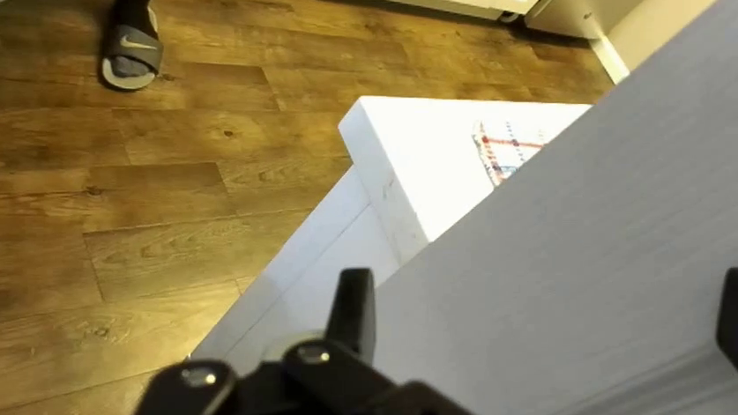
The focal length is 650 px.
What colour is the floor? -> The floor is brown.
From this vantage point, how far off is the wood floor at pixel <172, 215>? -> 142 centimetres.
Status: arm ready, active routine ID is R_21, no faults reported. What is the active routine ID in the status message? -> The ID is R_21.
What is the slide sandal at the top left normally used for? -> It is worn on the foot to protect it while walking.
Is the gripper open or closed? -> The gripper is open.
